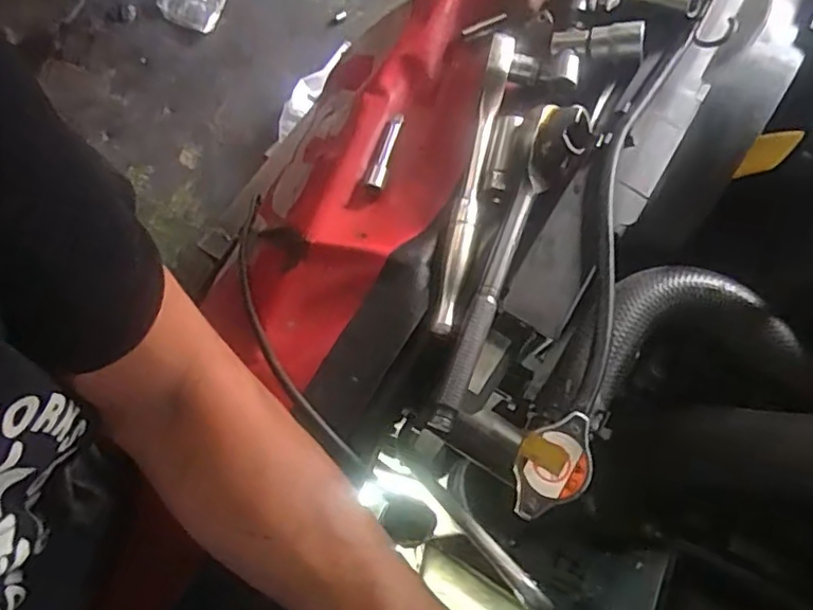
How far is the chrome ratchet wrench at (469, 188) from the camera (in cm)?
46.1
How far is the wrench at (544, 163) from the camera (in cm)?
42.9
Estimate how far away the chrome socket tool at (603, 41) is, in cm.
48.6
